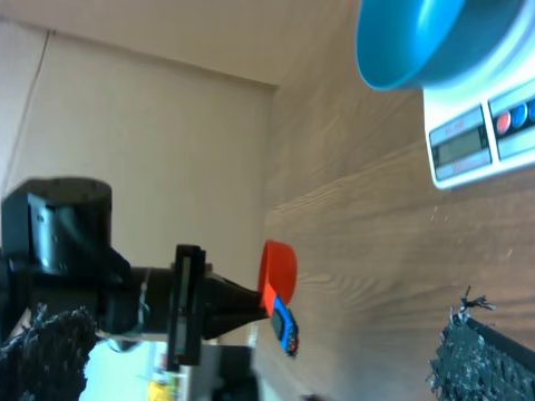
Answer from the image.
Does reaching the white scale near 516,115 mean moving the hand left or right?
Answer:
right
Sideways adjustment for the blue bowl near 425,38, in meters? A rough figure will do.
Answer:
0.16 m right
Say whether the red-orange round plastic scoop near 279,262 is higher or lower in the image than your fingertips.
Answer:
higher
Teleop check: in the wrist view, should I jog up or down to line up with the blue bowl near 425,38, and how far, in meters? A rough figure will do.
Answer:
0.07 m up
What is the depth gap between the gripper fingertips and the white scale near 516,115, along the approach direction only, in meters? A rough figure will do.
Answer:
0.22 m
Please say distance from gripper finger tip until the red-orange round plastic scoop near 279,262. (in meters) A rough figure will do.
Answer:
0.22 m
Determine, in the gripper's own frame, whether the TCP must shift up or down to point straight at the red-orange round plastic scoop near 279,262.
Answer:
down
